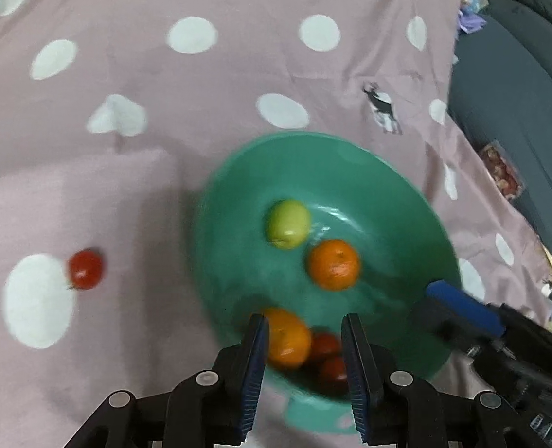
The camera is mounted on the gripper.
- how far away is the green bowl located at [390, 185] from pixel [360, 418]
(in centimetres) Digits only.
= 22.4
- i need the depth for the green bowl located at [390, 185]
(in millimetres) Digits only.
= 255
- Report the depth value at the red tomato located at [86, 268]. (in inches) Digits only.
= 7.0
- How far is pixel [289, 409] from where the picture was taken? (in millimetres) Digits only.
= 127
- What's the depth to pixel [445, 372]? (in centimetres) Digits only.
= 24.5
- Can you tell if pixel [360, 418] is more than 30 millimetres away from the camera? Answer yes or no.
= yes
